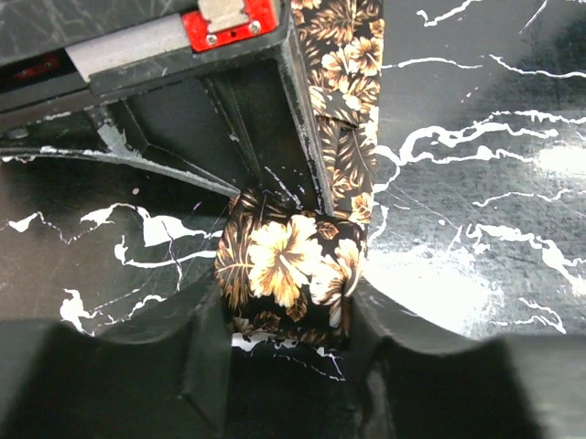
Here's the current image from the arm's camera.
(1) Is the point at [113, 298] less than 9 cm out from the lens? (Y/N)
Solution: N
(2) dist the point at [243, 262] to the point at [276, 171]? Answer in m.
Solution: It comes to 0.038 m.
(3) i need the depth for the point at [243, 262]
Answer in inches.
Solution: Around 4.1 in.
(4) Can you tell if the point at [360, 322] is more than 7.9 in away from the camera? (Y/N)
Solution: N
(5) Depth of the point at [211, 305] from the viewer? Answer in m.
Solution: It's 0.094 m away.
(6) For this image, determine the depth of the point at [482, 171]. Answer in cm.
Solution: 17.0 cm, roughly.
